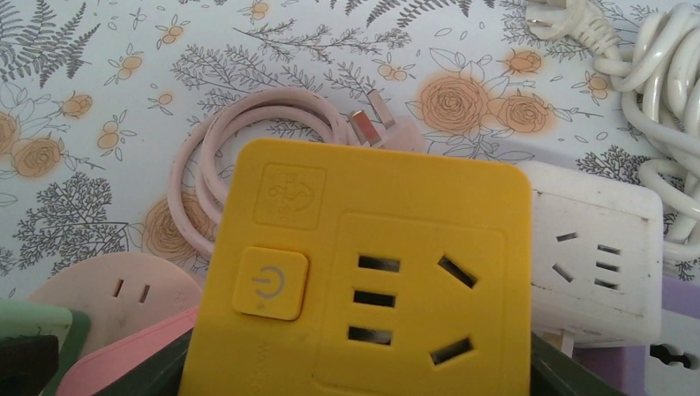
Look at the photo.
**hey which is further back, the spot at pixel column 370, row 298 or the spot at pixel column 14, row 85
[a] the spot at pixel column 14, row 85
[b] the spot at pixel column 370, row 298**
[a]

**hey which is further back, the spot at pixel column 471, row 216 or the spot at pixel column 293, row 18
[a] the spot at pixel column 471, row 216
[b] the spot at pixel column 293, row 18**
[b]

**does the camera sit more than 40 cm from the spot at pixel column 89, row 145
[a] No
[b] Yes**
[a]

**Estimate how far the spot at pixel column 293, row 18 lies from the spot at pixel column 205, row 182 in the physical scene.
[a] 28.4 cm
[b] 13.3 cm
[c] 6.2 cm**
[b]

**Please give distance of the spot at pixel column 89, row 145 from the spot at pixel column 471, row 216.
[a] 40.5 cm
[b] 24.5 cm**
[b]

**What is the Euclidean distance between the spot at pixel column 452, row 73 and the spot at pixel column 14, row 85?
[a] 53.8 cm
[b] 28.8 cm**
[b]

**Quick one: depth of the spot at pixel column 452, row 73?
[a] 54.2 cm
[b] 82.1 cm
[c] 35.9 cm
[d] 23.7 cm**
[d]

